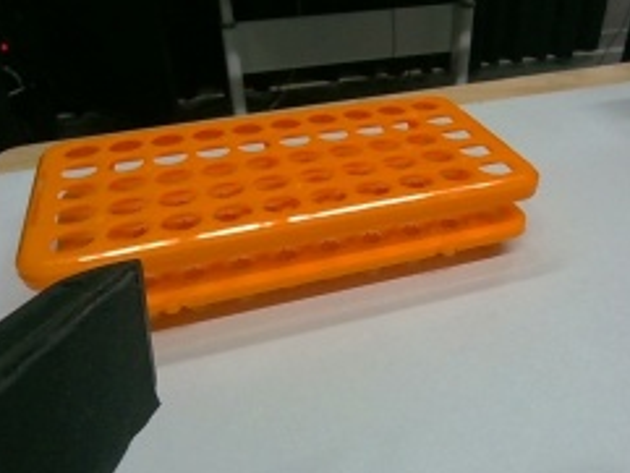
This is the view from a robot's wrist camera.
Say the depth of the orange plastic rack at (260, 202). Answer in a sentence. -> I'd say 10.5 in.
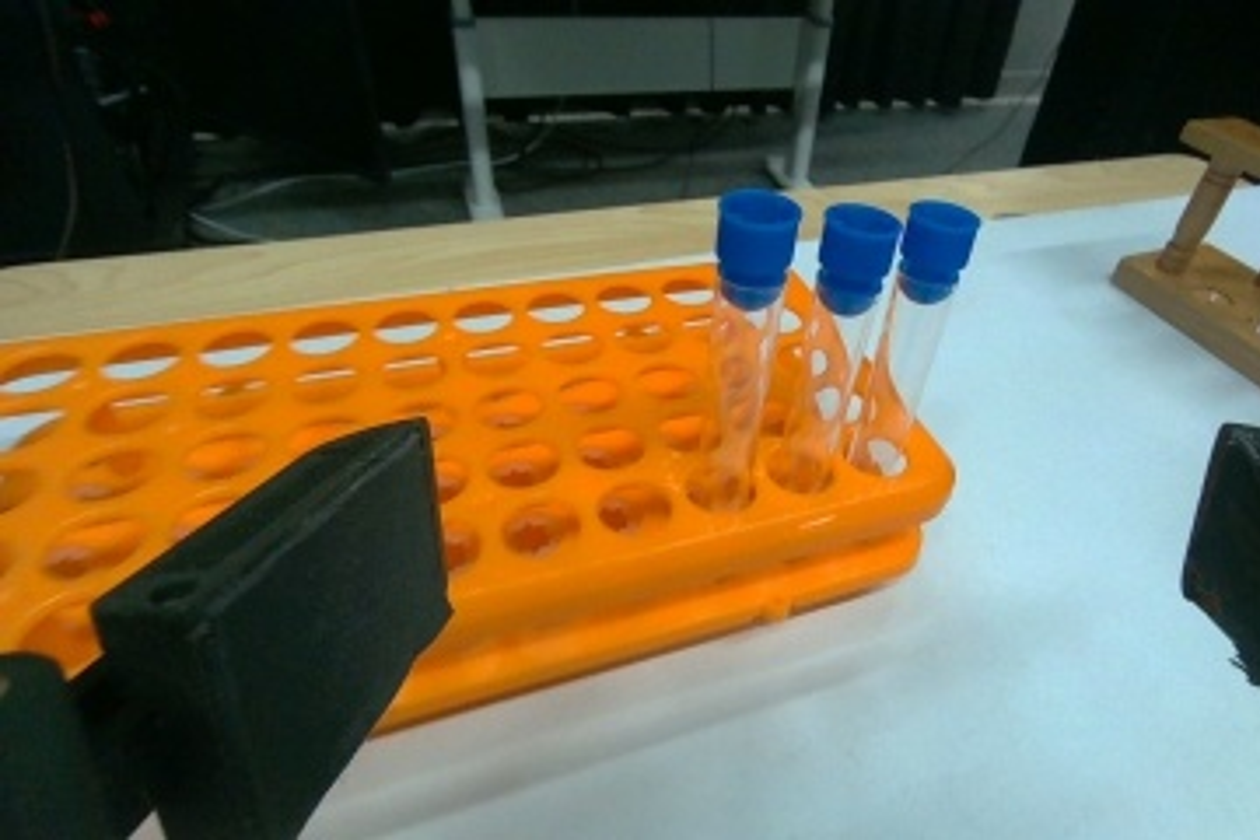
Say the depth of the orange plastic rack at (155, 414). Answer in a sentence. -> I'd say 7.8 in.
